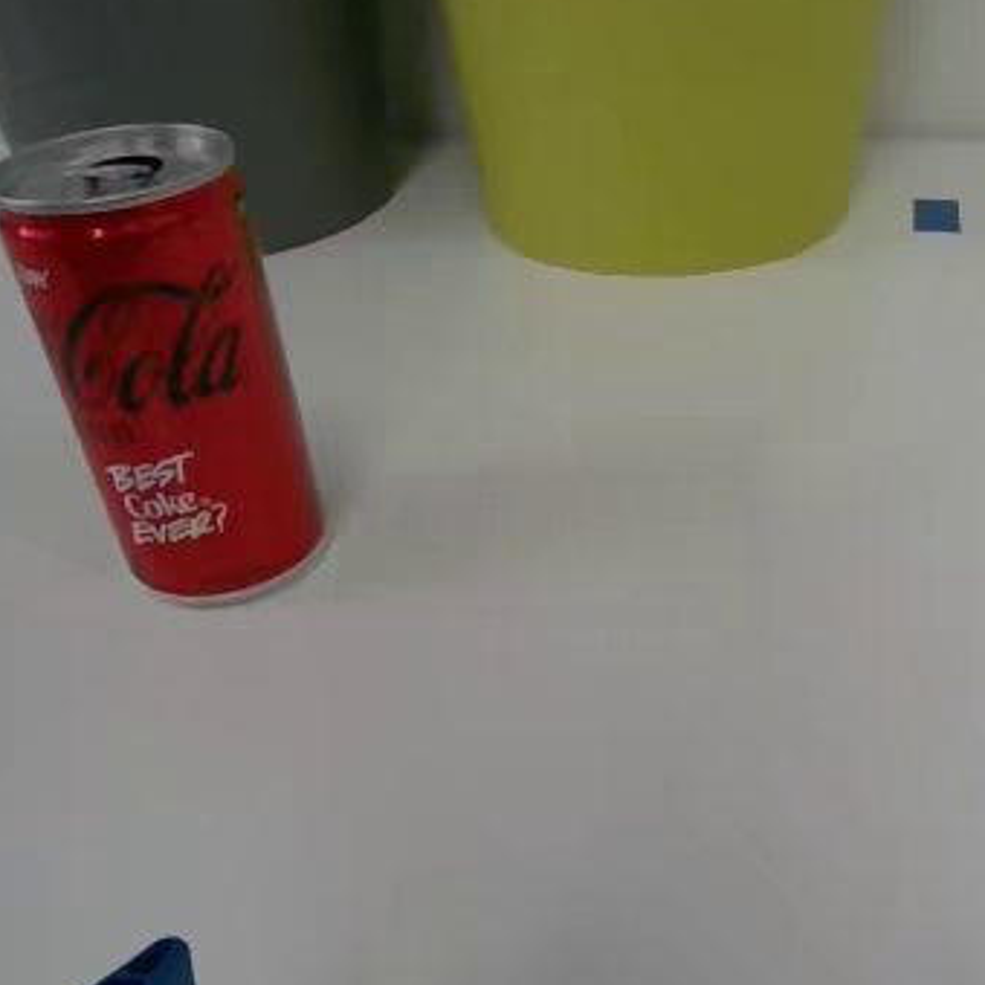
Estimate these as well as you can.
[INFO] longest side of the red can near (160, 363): 10.9 cm
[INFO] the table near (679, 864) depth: 21.8 cm
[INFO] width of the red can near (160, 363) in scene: 4.8 cm
